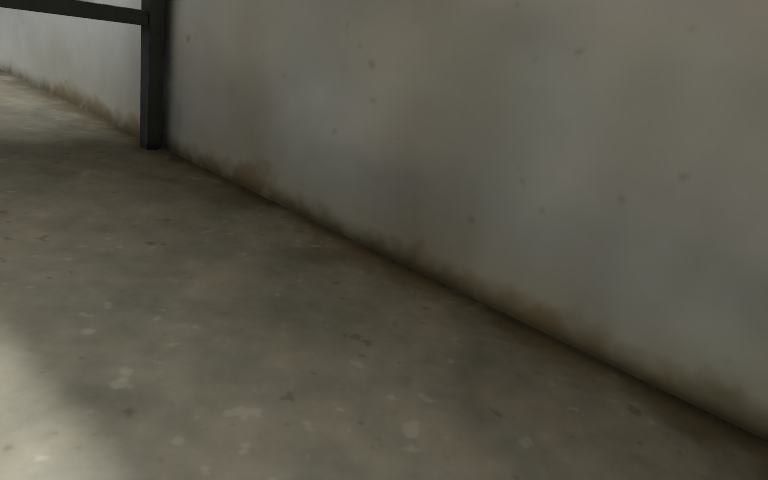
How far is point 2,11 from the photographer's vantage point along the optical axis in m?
1.748

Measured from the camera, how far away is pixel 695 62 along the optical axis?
58.3 centimetres

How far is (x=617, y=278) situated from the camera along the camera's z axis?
0.676m

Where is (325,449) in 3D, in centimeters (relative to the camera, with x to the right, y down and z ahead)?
(-5.2, 18.5, 47.6)

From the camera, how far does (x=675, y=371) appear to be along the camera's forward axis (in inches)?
25.70

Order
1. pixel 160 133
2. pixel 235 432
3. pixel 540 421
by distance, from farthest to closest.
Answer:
pixel 160 133 → pixel 540 421 → pixel 235 432

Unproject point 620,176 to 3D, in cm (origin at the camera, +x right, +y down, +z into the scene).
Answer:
(28.6, -7.7, 65.2)

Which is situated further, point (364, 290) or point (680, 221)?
point (364, 290)

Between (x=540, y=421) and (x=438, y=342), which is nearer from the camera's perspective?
(x=540, y=421)

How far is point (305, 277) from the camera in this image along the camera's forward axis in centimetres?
78.2

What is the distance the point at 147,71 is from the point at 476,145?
810 millimetres

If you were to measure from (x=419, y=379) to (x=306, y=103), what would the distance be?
0.568m

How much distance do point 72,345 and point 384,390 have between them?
1.057ft

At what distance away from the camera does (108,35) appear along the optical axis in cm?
135.3

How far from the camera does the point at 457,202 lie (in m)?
0.803

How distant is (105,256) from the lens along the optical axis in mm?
735

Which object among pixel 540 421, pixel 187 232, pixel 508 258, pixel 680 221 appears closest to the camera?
pixel 540 421

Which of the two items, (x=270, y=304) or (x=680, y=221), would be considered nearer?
(x=680, y=221)

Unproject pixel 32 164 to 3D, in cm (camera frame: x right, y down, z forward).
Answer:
(-66.7, -14.3, 102.3)

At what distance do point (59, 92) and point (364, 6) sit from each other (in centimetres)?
119.1

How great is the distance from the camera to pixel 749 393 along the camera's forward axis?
1.994 ft

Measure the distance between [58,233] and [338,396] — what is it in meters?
0.508

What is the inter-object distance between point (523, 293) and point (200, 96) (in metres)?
0.808
